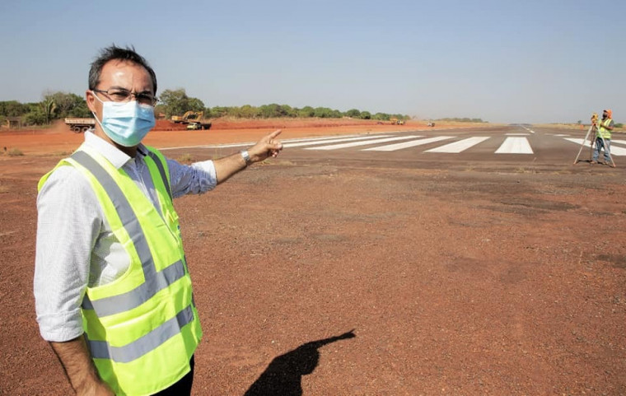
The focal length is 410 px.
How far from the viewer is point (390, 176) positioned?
1187cm

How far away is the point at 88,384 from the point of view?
4.33 feet

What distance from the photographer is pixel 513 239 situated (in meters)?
5.68

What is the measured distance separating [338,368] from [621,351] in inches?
84.7

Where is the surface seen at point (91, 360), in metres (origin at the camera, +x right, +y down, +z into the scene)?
(-0.74, 0.54, 1.36)

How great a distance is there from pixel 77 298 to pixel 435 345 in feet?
8.66

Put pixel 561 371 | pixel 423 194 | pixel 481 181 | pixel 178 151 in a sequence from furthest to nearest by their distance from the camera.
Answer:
pixel 178 151 → pixel 481 181 → pixel 423 194 → pixel 561 371

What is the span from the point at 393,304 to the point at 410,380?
1.09 meters

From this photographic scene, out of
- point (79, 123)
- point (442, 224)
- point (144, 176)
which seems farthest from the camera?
point (79, 123)

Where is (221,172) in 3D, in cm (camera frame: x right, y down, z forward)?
(-52, -15, 232)

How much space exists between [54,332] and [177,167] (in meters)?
1.00

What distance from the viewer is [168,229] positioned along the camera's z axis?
155 centimetres

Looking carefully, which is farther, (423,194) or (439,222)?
(423,194)

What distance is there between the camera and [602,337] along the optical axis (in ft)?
10.6

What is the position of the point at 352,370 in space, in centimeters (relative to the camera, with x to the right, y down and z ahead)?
(27, 121, 285)

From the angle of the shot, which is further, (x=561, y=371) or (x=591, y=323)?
(x=591, y=323)

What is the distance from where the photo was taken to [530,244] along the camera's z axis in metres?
5.49

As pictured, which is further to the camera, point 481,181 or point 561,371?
point 481,181

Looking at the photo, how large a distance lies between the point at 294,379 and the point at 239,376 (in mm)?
388

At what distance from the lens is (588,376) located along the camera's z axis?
9.09ft

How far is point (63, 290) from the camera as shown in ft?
4.12

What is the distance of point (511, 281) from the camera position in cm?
428

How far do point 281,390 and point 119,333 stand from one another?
160 centimetres
